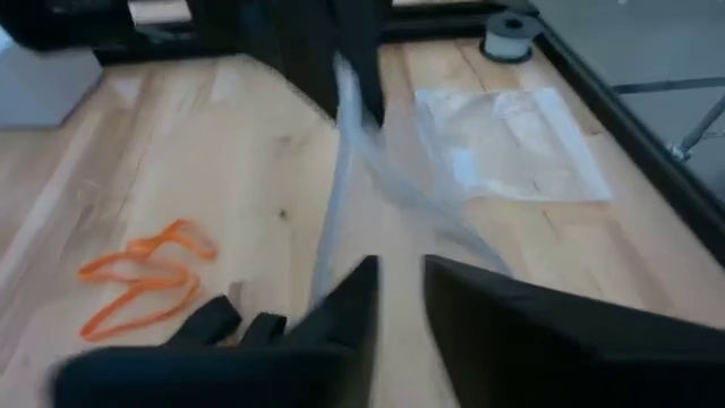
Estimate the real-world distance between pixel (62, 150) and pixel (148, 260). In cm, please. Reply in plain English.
The 3D distance between pixel (62, 150) and pixel (148, 260) comes to 18.4cm.
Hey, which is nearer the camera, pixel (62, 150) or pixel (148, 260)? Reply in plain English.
Between pixel (62, 150) and pixel (148, 260), the one that comes first in depth is pixel (148, 260).
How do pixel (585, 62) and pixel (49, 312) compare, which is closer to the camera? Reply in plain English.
Checking pixel (585, 62) against pixel (49, 312), the one with less depth is pixel (49, 312).
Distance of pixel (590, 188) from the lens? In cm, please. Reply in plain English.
From the lens, pixel (590, 188) is about 31.6cm away.
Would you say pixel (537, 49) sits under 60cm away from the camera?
Yes.
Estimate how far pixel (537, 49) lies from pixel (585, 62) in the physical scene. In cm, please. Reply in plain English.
The 3D distance between pixel (585, 62) and pixel (537, 49) comes to 7.3cm.
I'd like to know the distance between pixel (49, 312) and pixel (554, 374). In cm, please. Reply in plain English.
As the crow flies, pixel (49, 312) to pixel (554, 374) is 32.4cm.
